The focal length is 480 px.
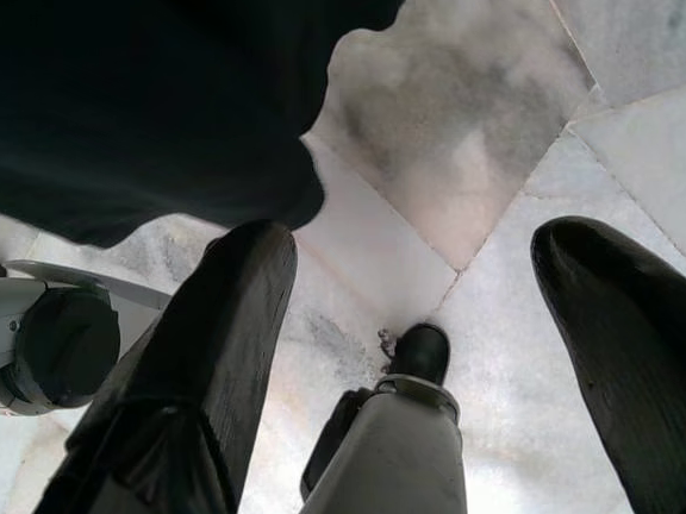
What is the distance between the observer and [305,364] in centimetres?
64.3

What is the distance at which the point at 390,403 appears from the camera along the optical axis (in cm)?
30.0

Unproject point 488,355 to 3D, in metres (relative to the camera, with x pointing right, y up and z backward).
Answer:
(0.184, -0.123, -0.599)

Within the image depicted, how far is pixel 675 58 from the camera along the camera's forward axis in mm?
552

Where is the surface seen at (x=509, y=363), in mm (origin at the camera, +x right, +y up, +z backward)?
(208, -133, -594)

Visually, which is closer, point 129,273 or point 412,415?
point 412,415

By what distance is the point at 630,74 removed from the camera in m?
0.560

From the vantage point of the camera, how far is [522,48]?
0.579m

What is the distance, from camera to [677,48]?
1.808 feet

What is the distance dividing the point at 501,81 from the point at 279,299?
0.581 m

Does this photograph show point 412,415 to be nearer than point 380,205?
Yes

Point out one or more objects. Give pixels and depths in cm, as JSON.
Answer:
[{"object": "marble floor", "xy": [643, 151], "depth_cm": 56.1}]

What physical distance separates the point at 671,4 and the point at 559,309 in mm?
655

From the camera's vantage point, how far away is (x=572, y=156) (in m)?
0.575

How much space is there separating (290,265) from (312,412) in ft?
1.907

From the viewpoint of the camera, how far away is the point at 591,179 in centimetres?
57.2

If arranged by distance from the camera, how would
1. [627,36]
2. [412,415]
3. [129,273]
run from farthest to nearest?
1. [129,273]
2. [627,36]
3. [412,415]

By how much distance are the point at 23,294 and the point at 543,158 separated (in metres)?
0.545
